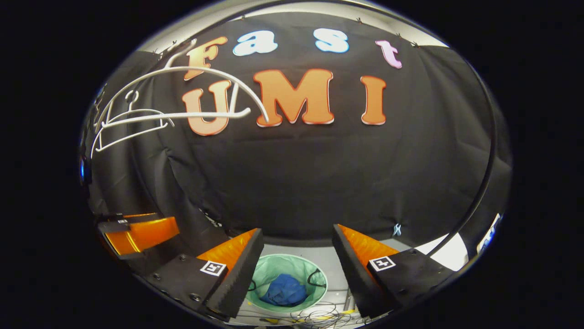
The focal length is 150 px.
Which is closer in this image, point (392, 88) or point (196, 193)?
point (392, 88)

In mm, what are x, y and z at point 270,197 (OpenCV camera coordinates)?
(-138, 202, 878)

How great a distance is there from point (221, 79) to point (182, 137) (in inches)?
17.41

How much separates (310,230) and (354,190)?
0.497 m

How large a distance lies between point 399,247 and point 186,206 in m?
1.793

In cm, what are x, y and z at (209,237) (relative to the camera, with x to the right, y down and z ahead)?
(-69.8, 65.1, 95.9)

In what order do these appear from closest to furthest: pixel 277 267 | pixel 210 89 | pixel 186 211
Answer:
pixel 210 89, pixel 277 267, pixel 186 211

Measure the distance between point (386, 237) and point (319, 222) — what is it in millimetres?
742

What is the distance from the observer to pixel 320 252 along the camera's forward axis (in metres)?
1.084

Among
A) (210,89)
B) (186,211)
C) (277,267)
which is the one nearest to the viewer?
(210,89)

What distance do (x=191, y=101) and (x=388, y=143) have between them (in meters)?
1.090

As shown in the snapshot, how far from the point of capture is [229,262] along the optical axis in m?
0.076

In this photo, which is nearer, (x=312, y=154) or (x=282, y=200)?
(x=312, y=154)

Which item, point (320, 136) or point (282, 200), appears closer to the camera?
point (320, 136)

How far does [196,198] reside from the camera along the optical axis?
0.891 metres

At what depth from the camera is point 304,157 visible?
2.463 feet

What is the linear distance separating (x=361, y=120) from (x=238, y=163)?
2.304 feet

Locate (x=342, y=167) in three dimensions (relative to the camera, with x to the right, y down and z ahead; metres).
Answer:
(0.270, -0.007, 0.766)

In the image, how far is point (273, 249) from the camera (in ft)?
3.814

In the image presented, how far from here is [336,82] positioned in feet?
1.872

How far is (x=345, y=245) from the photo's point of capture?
10.1 cm

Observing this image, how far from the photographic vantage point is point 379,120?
0.642m

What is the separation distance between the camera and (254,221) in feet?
3.317
